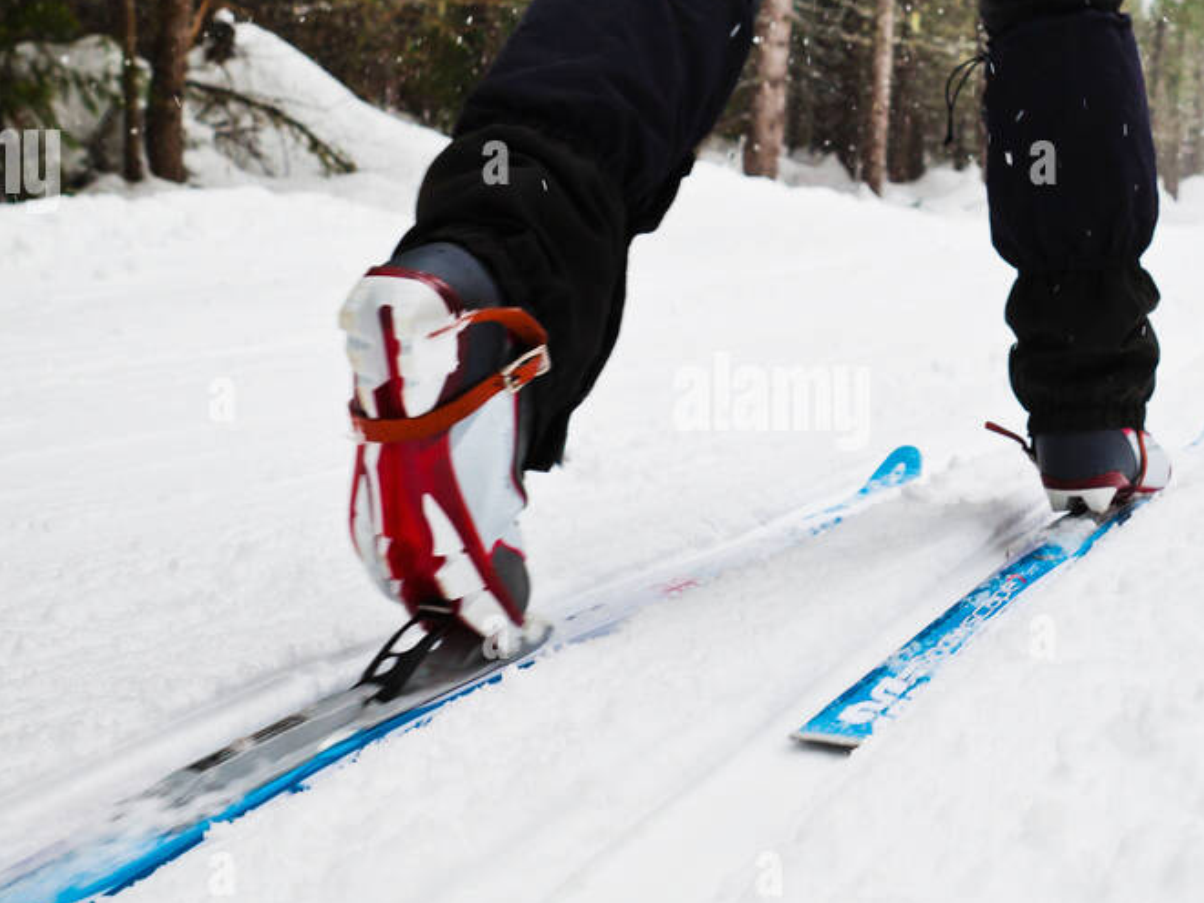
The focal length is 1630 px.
**How wide must the gripper open to fit around the red and white ski boot near 442,440?**
12 cm

**How much does the red and white ski boot near 442,440 measure along its longest side?**
29 cm

**Which is farther away in this picture, the red and white ski boot near 442,440 or the blue ski near 967,622?**
The blue ski

